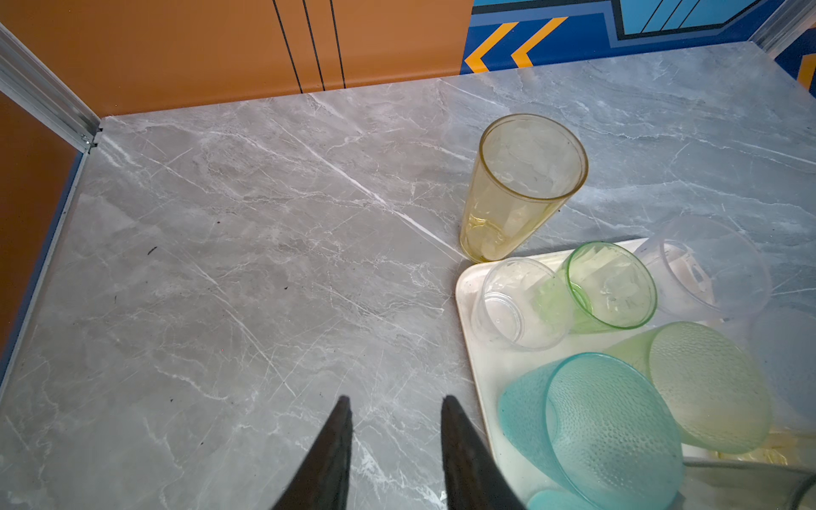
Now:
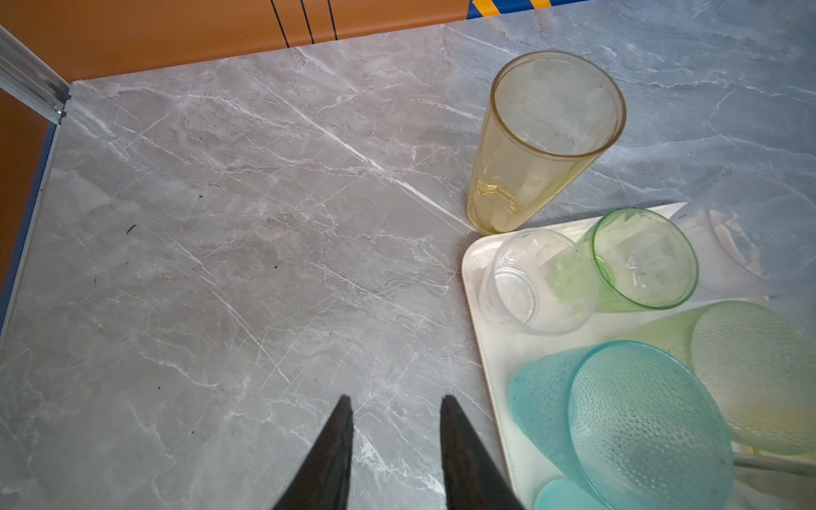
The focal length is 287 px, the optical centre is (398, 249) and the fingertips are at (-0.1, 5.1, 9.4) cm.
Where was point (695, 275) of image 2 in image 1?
[654, 300]
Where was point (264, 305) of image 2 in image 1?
[273, 323]
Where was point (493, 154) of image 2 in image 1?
[482, 193]
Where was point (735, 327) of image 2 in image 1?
[690, 346]
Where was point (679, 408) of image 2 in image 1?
[641, 413]
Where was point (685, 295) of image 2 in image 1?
[646, 317]
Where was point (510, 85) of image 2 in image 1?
[495, 139]
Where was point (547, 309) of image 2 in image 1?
[532, 330]
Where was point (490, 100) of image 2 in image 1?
[479, 149]
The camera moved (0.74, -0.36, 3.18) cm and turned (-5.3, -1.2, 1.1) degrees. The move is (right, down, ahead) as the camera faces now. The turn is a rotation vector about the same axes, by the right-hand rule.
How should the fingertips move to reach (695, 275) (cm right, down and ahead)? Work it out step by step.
Match in image 1: (654, 300)
Lens distortion: small
Corrected for the turn = (654, 300) rotated by (5.3, 1.2, -1.1) degrees = (663, 269)
Parallax in x = 663 - 695 = -32 px
Pixels from centre = 663 - 398 = 265 px
Depth = (focal length · move right - pixels from centre · move ahead) / parallax = (287 · 0.74 - 265 · 3.18) / (-32) = (212.38 - 842.7) / (-32) = -630.32 / (-32) = 19.7 cm
Right of the camera ≈ 20.5 cm
Down from the camera ≈ 1.6 cm
Offset = (right, down, depth) - fingertips = (20.5, 1.6, 19.7) - (-0.1, 5.1, 9.4) = (20.6, -3.5, 10.3) cm
Between the fingers? no
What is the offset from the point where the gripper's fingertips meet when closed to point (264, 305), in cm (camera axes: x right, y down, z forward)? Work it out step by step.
Match in image 1: (273, 323)
Lens distortion: small
Corrected for the turn = (273, 323) rotated by (5.3, 1.2, -1.1) degrees = (284, 297)
Parallax in x = 284 - 264 = 20 px
Pixels from centre = 284 - 398 = -114 px
Depth = (focal length · move right - pixels from centre · move ahead) / parallax = (287 · 0.74 - (-114) · 3.18) / 20 = (212.38 - (-362.52)) / 20 = 574.9 / 20 = 28.7 cm
Right of the camera ≈ -13.4 cm
Down from the camera ≈ 5.2 cm
Offset = (right, down, depth) - fingertips = (-13.4, 5.2, 28.7) - (-0.1, 5.1, 9.4) = (-13.3, 0.1, 19.3) cm
Between the fingers? no
